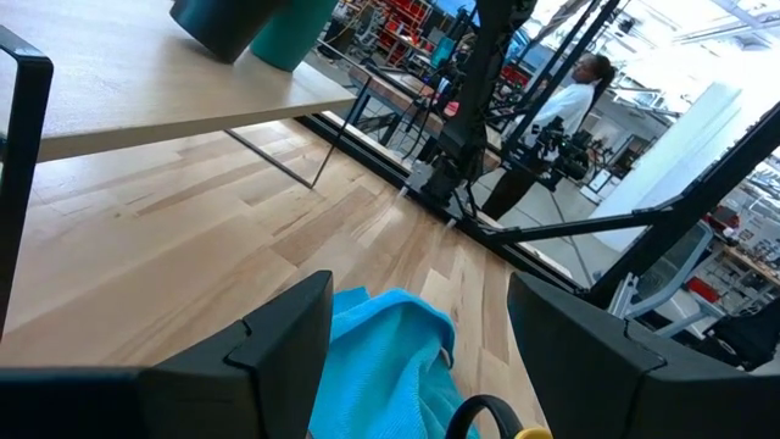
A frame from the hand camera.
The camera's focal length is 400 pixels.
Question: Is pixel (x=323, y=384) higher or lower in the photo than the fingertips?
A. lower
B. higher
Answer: A

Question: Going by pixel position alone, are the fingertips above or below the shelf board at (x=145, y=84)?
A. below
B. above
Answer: A

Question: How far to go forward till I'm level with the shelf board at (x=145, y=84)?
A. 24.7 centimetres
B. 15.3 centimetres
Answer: B

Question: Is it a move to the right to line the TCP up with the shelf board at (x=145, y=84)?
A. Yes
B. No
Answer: B

